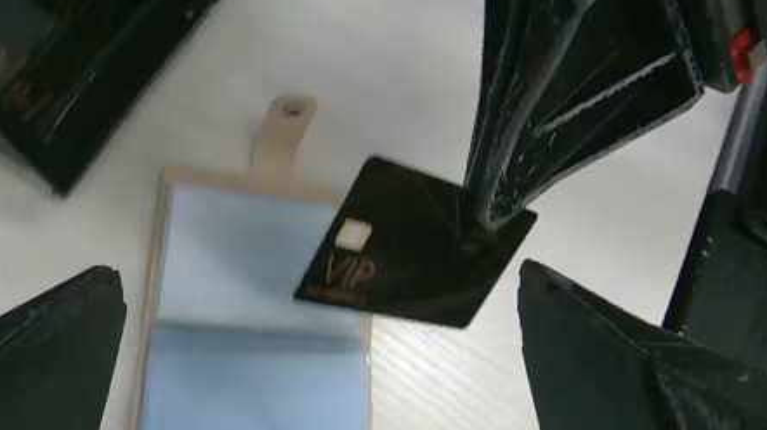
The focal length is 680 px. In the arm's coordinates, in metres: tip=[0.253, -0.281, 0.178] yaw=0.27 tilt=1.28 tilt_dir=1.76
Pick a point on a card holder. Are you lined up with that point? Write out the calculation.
Card holder: at (255, 410)
Spot straight below the gripper: (225, 380)
Error right in the image ≈ 0.014 m
Error up in the image ≈ -0.012 m
Image right, in the arm's axes = (cos(yaw), sin(yaw)) = (cos(0.27), sin(0.27)) = (0.964, 0.267)
Image up, in the arm's axes = (-sin(yaw), cos(yaw)) = (-0.267, 0.964)
Move = error right × image right + error up × image up = 0.014 × (0.964, 0.267) + (-0.012) × (-0.267, 0.964) = (0.017, -0.008) m
Target = tip + move = (0.253, -0.281) + (0.017, -0.008) = (0.270, -0.289) m
Distance to move = √(0.017² + (-0.008)²) = 0.019 m
Lined up (within 0.02 m)? 0.019 < 0.02, so yes
